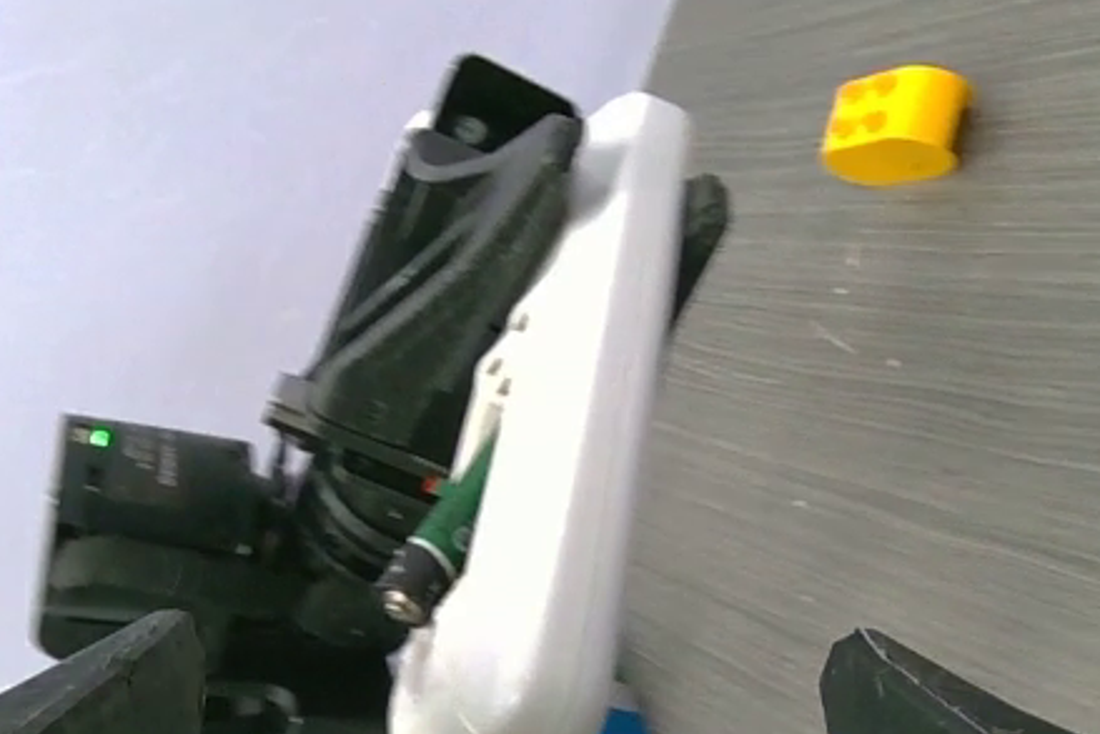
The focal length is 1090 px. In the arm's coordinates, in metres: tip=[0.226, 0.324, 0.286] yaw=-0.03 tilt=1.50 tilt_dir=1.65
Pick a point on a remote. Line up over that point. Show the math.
Remote: pixel (580, 477)
Spot straight below the gripper: (510, 651)
Offset right in the picture ≈ 0.015 m
Offset up in the picture ≈ 0.020 m
Picture right, in the arm's axes = (cos(yaw), sin(yaw)) = (cos(-0.03), sin(-0.03)) = (1.000, -0.030)
Picture up, in the arm's axes = (-sin(yaw), cos(yaw)) = (0.030, 1.000)
Move = offset right * picture right + offset up * picture up = 0.015 * (1.000, -0.030) + 0.020 * (0.030, 1.000) = (0.016, 0.020) m
Target = tip + move = (0.226, 0.324) + (0.016, 0.020) = (0.242, 0.344) m
Length of the move = sqrt(0.016^2 + 0.020^2) = 0.026 m
Lined up to begin with (within 0.02 m)? 0.026 >= 0.02, so no
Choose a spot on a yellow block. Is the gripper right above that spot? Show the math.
Yellow block: pixel (895, 126)
Spot straight below the gripper: (510, 651)
Offset right in the picture ≈ -0.044 m (as if seen from straight overhead; perspective puts the point's pixel right of the landing spot)
Offset up in the picture ≈ 0.313 m
Picture right, in the arm's axes = (cos(yaw), sin(yaw)) = (cos(-0.03), sin(-0.03)) = (1.000, -0.030)
Picture up, in the arm's axes = (-sin(yaw), cos(yaw)) = (0.030, 1.000)
Move = offset right * picture right + offset up * picture up = -0.044 * (1.000, -0.030) + 0.313 * (0.030, 1.000) = (-0.035, 0.314) m
Target = tip + move = (0.226, 0.324) + (-0.035, 0.314) = (0.191, 0.638) m
Length of the move = sqrt((-0.035)^2 + 0.314^2) = 0.316 m
Lined up (within 0.02 m)? 0.316 >= 0.02, so no
